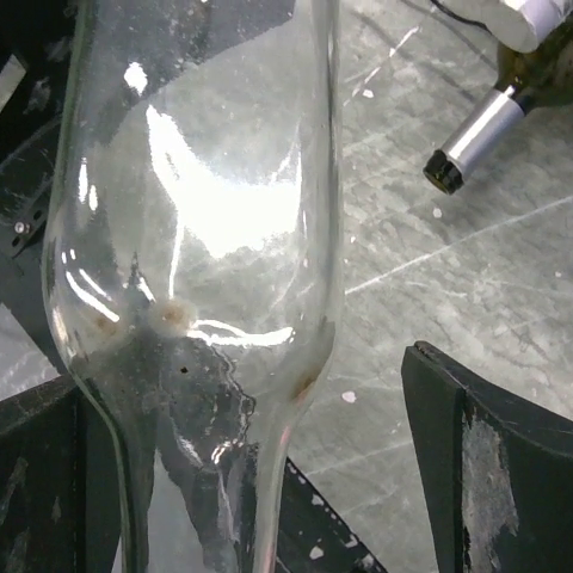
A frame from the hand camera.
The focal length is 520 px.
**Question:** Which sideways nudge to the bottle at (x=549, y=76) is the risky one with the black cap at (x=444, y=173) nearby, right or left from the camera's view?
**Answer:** left

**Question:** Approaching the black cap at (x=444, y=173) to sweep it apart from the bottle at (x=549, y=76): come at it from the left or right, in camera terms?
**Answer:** right

